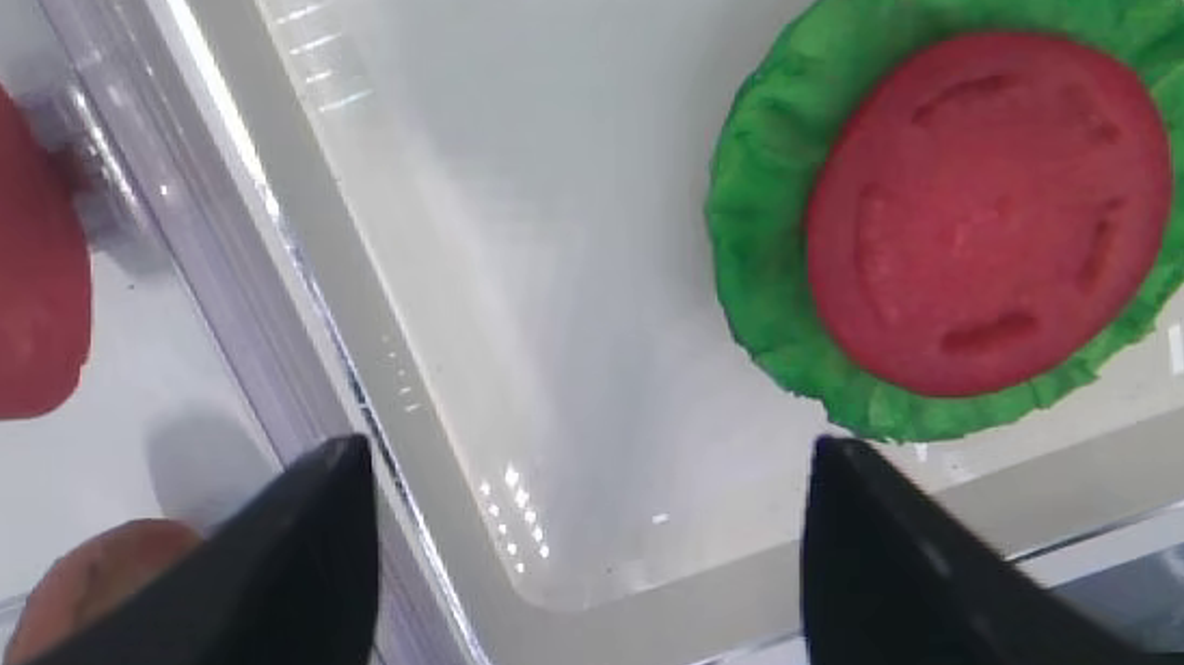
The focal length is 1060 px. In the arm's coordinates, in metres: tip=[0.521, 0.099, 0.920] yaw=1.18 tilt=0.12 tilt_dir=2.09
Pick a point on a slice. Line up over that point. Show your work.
Slice: at (994, 195)
Going straight down, the gripper lands at: (542, 195)
Offset right in the picture ≈ 0.098 m
Offset up in the picture ≈ 0.005 m
Picture right, in the arm's axes = (cos(yaw), sin(yaw)) = (cos(1.18), sin(1.18)) = (0.381, 0.925)
Picture up, in the arm's axes = (-sin(yaw), cos(yaw)) = (-0.925, 0.381)
Move = offset right × picture right + offset up × picture up = 0.098 × (0.381, 0.925) + 0.005 × (-0.925, 0.381) = (0.033, 0.093) m
Goal = tip + move = (0.521, 0.099) + (0.033, 0.093) = (0.554, 0.192) m
Length of the move = √(0.033² + 0.093²) = 0.099 m
Lined up to begin with (within 0.02 m)? 0.099 ≥ 0.02, so no
